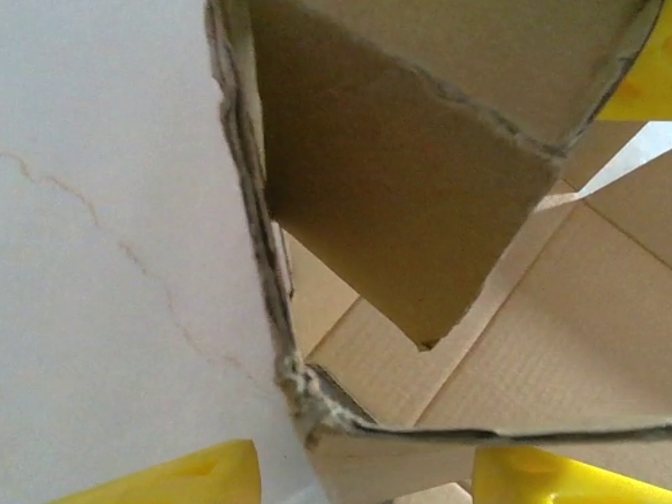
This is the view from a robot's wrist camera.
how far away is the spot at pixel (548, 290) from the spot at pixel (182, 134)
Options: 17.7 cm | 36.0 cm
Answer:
17.7 cm
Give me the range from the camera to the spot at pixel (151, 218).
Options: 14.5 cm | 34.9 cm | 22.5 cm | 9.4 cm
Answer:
22.5 cm
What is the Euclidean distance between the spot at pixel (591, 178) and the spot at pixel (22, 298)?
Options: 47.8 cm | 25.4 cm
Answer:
25.4 cm
